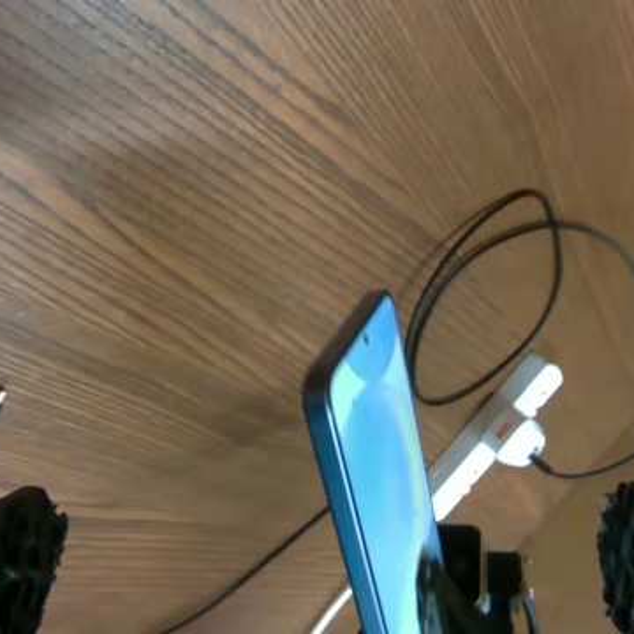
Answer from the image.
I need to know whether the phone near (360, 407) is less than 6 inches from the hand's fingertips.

Yep.

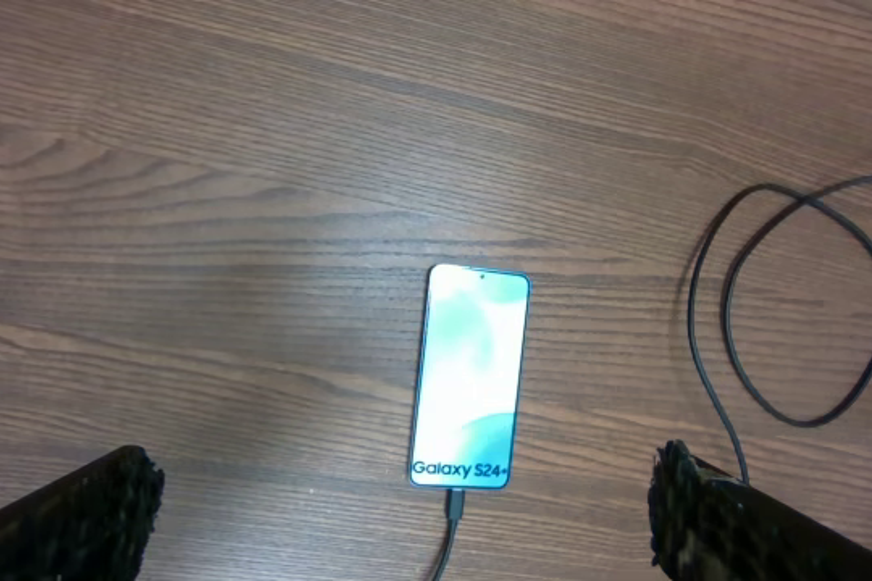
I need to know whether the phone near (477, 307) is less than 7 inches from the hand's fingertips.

Nope.

